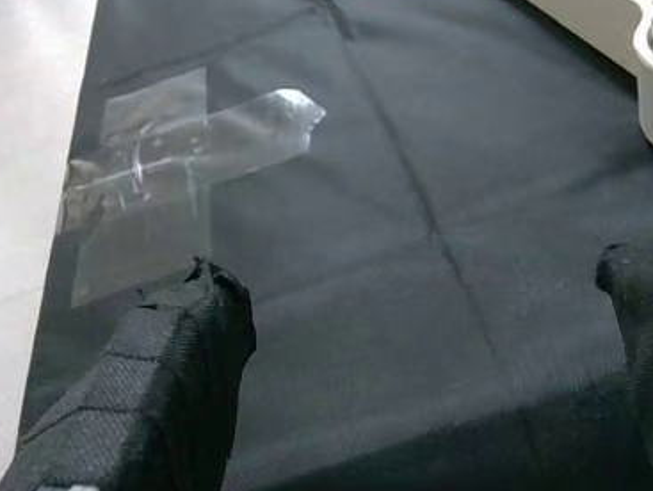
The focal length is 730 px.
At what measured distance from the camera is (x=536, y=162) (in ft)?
0.86

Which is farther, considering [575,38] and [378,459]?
[575,38]

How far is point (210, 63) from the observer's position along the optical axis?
39.2cm

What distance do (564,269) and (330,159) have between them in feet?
0.37

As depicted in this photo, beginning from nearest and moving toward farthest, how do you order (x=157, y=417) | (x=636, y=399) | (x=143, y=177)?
(x=157, y=417), (x=636, y=399), (x=143, y=177)

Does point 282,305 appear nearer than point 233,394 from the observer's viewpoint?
No

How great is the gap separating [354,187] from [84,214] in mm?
122

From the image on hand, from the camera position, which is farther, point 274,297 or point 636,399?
point 274,297

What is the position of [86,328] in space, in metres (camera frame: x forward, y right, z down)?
(0.268, -0.085, 0.030)

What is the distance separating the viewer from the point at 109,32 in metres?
0.46

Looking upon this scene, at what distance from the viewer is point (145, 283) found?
0.28 metres

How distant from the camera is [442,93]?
1.020 ft

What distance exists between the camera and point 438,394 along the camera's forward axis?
20.5cm

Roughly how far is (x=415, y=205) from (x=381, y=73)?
9.7 cm

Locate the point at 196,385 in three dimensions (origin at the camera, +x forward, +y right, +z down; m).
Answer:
(0.081, -0.014, 0.015)

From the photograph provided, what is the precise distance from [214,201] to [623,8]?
7.01 inches

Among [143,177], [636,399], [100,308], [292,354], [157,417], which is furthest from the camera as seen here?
[143,177]

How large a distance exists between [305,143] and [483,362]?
0.14 metres

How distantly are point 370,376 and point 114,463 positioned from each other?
0.16 meters

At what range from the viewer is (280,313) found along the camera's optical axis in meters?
0.24

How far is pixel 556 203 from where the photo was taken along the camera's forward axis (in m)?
0.24

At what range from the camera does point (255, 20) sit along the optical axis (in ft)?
1.36

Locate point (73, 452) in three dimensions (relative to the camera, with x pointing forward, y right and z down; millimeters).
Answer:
(66, -22, 18)
